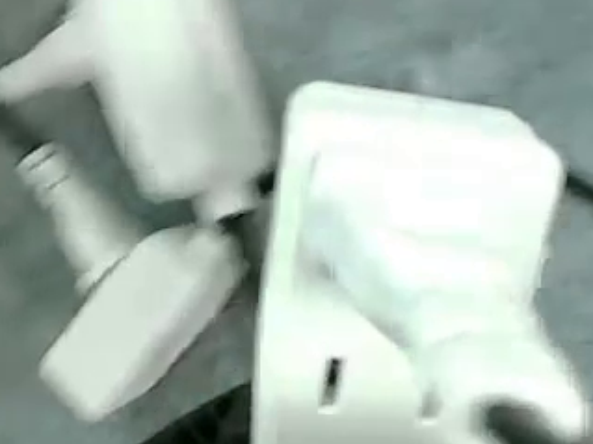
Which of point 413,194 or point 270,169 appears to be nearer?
point 413,194

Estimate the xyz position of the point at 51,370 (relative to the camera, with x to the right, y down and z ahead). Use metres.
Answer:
(-0.060, 0.036, 0.203)

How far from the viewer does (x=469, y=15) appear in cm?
17.8

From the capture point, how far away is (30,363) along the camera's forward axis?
0.243 meters

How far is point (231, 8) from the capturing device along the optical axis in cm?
19.9

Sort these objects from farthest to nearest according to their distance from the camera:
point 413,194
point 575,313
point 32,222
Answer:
point 32,222
point 575,313
point 413,194

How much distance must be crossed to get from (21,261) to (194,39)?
0.311 feet

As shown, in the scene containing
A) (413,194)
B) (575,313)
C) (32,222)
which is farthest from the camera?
(32,222)

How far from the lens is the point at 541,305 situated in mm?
182

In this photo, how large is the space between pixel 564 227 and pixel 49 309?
0.464 ft

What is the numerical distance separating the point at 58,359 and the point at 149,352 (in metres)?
0.024

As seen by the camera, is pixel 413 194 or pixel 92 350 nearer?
pixel 413 194

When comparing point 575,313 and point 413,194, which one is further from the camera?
point 575,313

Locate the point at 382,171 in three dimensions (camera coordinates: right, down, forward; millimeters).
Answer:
(11, -6, 108)

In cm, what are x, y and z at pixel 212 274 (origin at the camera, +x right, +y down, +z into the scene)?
(-1.9, 1.2, 19.2)

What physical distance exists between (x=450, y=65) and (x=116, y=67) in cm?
7.0

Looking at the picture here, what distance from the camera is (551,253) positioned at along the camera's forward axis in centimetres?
18.0

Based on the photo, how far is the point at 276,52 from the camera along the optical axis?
19.7 cm

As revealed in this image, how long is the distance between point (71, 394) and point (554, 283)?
0.116m

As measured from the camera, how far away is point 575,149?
0.174m

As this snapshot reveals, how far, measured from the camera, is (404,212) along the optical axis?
0.351 feet

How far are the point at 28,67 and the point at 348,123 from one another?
0.384ft

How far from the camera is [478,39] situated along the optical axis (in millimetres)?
178
